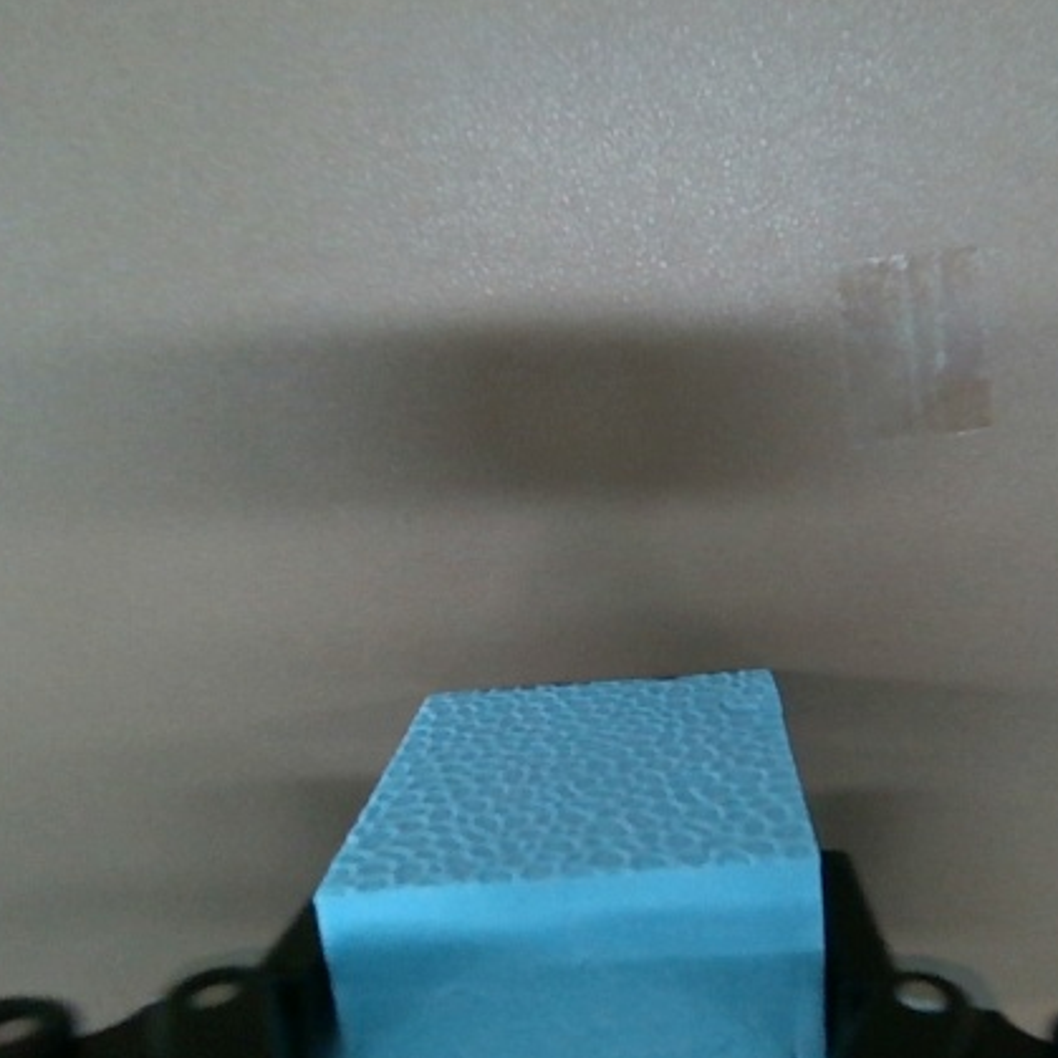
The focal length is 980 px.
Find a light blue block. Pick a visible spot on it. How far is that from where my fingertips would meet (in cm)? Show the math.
Where the fingertips would meet: pixel (597, 890), depth ≈ 16.4 cm
Light blue block: pixel (569, 895), depth ≈ 11.3 cm
Ahead = object depth - fingertip depth = 11.3 - 16.4 = -5.1 cm
Right of the fingertips ≈ 0.0 cm
Down from the fingertips ≈ -1.9 cm
Straight-line distance = √(ahead² + right² + down²) = √((-5.1)² + 0.0² + (-1.9)²) = 5.4 cm
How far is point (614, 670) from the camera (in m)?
0.17
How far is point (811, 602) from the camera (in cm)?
16.6
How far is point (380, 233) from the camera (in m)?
0.15
